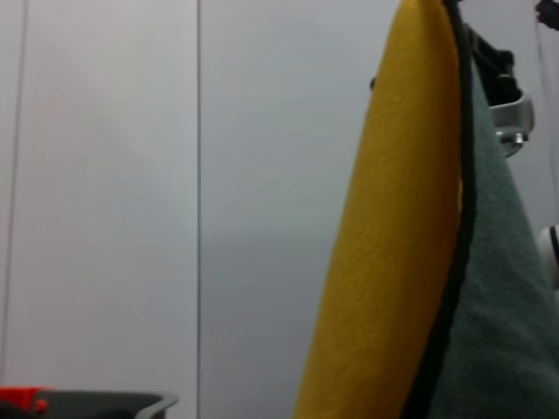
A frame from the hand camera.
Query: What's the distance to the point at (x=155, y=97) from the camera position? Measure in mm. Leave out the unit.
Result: 800
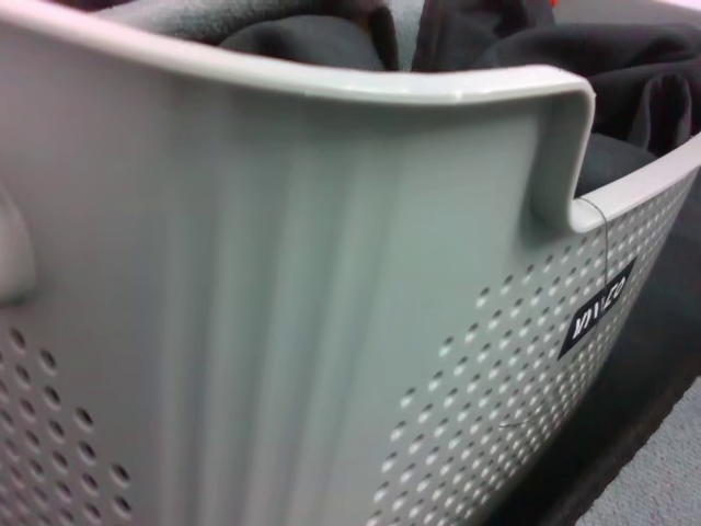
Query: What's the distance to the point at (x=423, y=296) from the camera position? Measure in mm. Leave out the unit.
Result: 131
